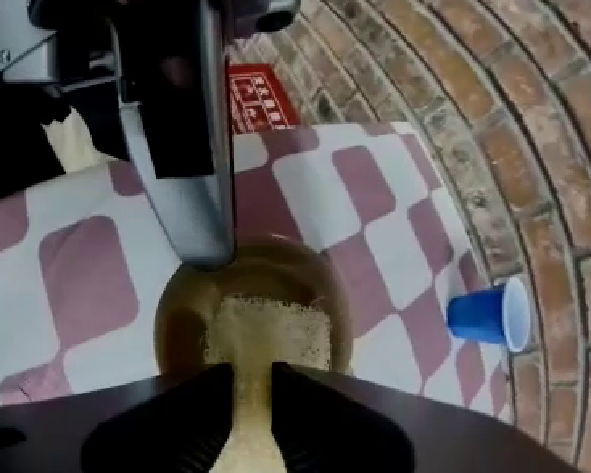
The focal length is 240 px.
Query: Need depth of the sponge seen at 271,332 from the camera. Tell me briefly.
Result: The z-distance from the camera to the sponge seen at 271,332 is 125 mm.
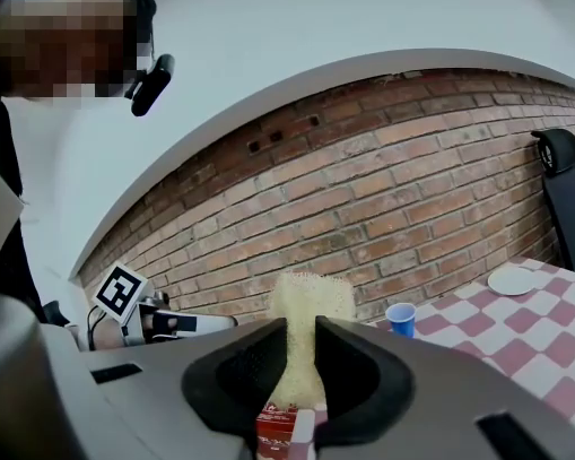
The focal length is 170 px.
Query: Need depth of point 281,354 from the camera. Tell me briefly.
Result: The z-distance from the camera to point 281,354 is 96 mm.
